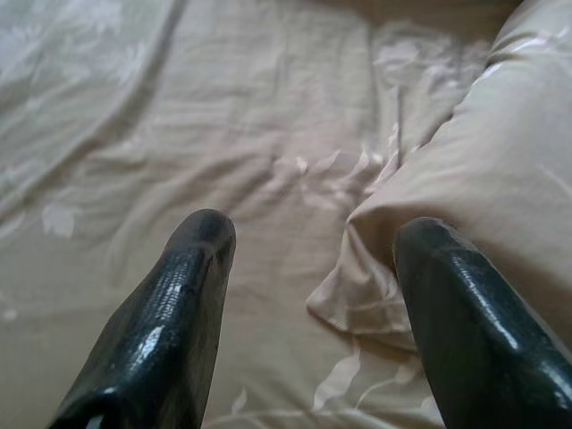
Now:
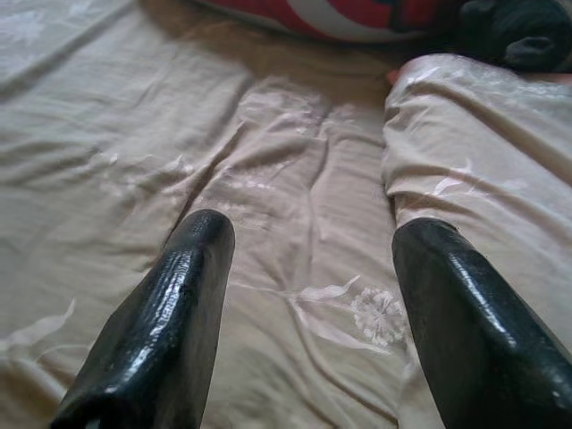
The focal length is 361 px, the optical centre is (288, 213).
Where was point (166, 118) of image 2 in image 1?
[318, 99]
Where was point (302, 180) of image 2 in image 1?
hidden
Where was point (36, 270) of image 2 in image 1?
[300, 313]
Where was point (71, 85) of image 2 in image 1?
[195, 79]
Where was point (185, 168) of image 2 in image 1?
[374, 159]
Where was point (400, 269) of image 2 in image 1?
on the gripper
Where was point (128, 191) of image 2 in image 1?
[339, 200]
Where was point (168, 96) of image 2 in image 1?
[304, 71]
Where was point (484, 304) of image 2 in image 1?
on the gripper
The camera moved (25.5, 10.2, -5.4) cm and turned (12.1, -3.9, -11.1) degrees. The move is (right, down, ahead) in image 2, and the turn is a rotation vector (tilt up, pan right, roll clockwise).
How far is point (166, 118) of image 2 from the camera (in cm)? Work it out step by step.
In image 1: (318, 99)
Lens distortion: small
Corrected for the turn = (318, 99) rotated by (-12.1, 3.9, 11.1) degrees = (355, 187)
Disparity in x = 355 − 166 = 189 px
Pixels from centre = 355 − 288 = 67 px
Depth = (focal length × move right − pixels from centre × move ahead) / disparity = (361 × 25.5 − 67 × (-5.4)) / 189 = (9205.5 − (-361.8)) / 189 = 9567.3 / 189 = 50.6 cm
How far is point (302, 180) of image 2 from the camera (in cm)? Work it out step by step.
In image 1: hidden, so can't triangulate
Depth by eye ≈ 48.6 cm
